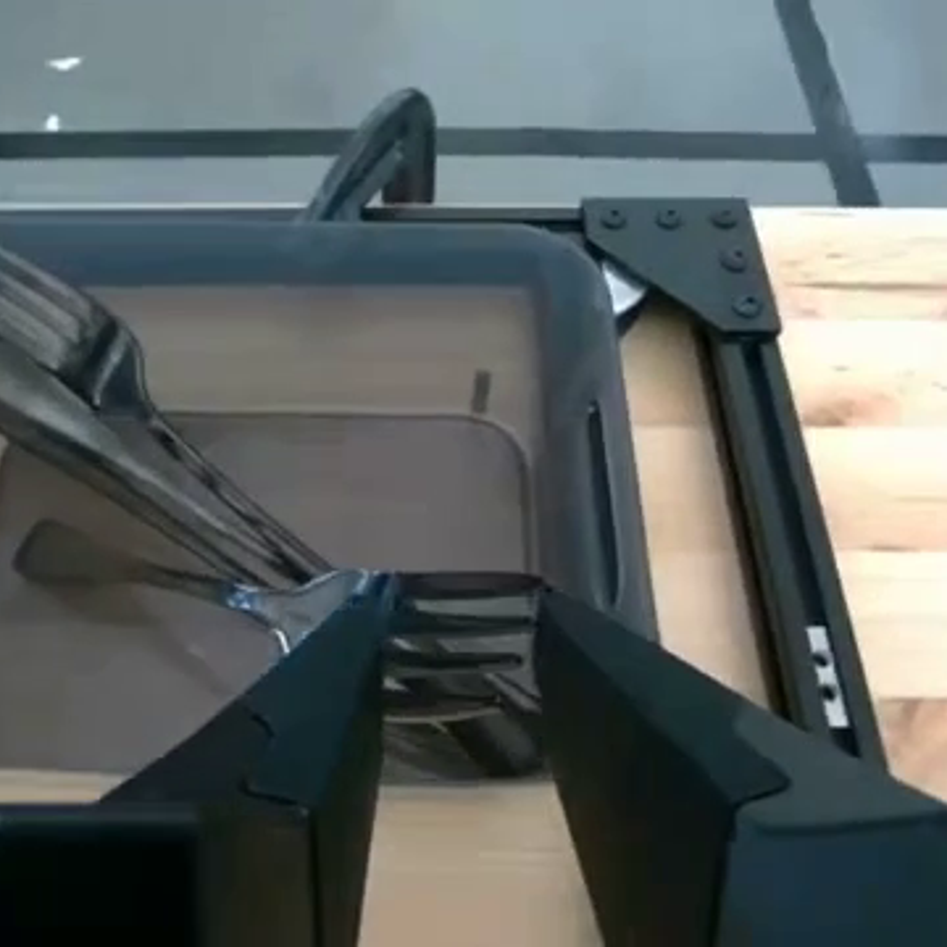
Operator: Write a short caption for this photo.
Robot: A black gripper reaches for forks in a clear plastic bin on a wooden table.
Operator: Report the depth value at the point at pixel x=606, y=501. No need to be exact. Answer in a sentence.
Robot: It's 254 mm away.
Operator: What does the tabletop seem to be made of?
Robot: The tabletop seems to be made of wood.
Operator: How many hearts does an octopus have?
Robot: An octopus has three hearts.
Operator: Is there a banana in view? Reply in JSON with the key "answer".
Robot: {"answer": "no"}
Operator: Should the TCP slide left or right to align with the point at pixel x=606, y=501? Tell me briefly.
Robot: Right for the point at pixel x=606, y=501.
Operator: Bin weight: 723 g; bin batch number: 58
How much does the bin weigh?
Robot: The bin weighs 723 g.
